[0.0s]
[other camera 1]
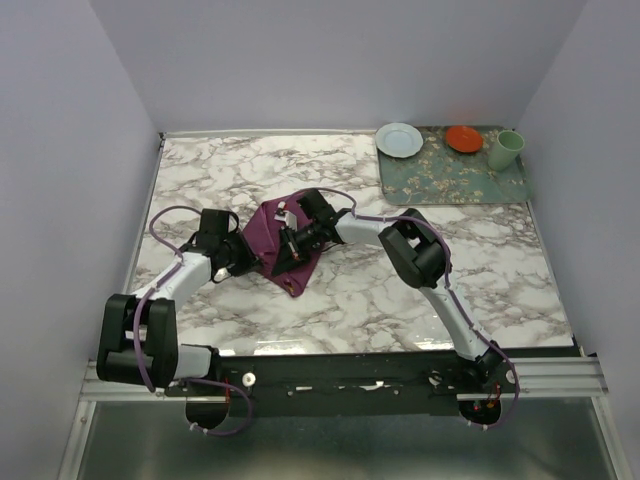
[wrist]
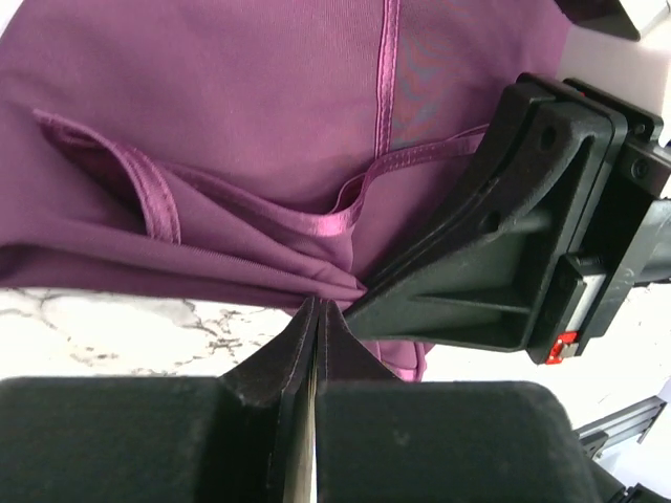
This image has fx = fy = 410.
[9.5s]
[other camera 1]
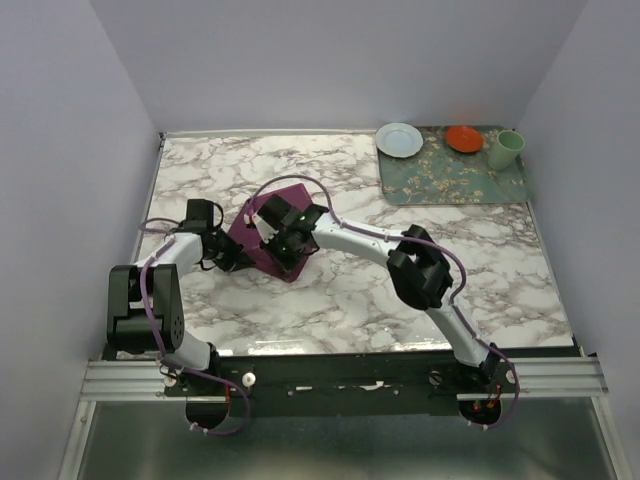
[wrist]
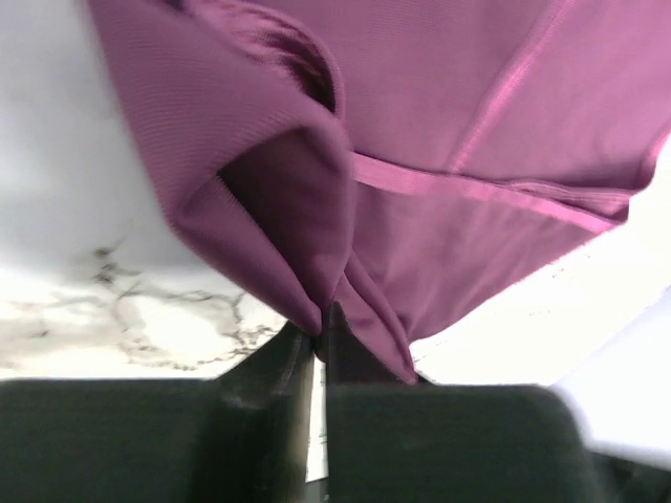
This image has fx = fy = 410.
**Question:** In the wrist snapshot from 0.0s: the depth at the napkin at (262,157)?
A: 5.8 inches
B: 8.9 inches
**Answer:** A: 5.8 inches

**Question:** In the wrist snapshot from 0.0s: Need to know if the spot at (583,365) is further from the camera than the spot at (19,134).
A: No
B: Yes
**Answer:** B: Yes

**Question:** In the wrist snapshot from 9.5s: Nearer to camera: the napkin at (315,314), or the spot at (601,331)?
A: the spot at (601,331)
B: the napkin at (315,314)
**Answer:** B: the napkin at (315,314)

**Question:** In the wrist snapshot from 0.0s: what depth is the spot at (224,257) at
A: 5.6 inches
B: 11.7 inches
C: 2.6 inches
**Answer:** A: 5.6 inches

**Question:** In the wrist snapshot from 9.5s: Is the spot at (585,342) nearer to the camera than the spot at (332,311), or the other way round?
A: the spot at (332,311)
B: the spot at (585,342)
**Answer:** A: the spot at (332,311)

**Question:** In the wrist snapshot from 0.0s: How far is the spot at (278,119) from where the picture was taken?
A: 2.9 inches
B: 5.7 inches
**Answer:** B: 5.7 inches

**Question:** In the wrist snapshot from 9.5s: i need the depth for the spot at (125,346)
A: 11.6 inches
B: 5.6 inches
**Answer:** B: 5.6 inches

